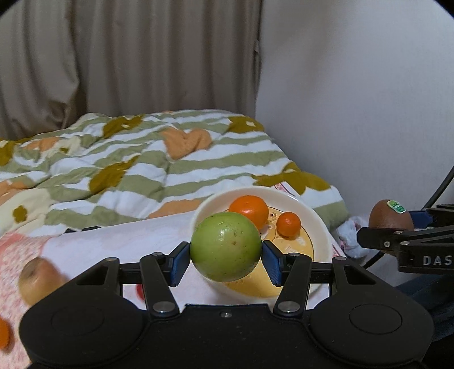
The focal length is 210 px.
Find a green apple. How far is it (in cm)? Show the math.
Pixel: (226, 243)
Opposite edges: (189, 246), (261, 246)
Size in the image = 261 - 189 = 72 px
True size ≈ 4.7 cm
Distance from the camera = focal length × true size / size in the image = 210 × 4.7 / 72 = 13.7 cm
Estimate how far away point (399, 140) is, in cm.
48.3
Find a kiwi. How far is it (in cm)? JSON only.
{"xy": [383, 217], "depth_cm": 14.8}
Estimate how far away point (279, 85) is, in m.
0.99
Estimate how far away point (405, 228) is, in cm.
13.0
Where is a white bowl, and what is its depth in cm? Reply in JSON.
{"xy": [276, 199], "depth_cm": 34.7}
